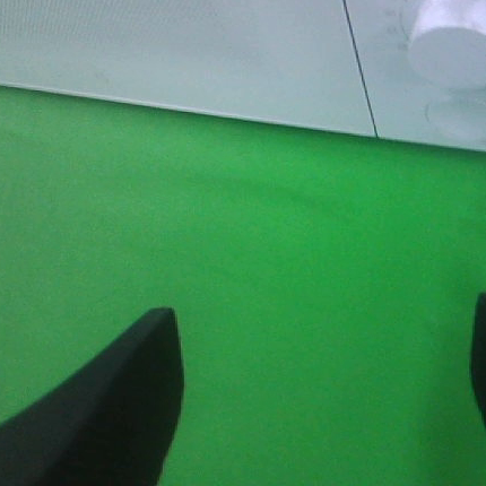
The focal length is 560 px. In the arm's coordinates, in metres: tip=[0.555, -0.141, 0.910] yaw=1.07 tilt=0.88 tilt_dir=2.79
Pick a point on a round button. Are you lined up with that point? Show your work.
Round button: at (463, 119)
Spot straight below the gripper: (363, 426)
Gap right in the picture: about 0.054 m
Gap up in the picture: about 0.123 m
Picture right, in the arm's axes = (cos(yaw), sin(yaw)) = (cos(1.07), sin(1.07)) = (0.480, 0.877)
Picture up, in the arm's axes = (-sin(yaw), cos(yaw)) = (-0.877, 0.480)
Move = gap right * picture right + gap up * picture up = 0.054 * (0.480, 0.877) + 0.123 * (-0.877, 0.480) = (-0.082, 0.106) m
Goal = tip + move = (0.555, -0.141) + (-0.082, 0.106) = (0.473, -0.035) m
Distance to move = sqrt((-0.082)^2 + 0.106^2) = 0.134 m
Lined up (within 0.02 m)? 0.134 >= 0.02, so no
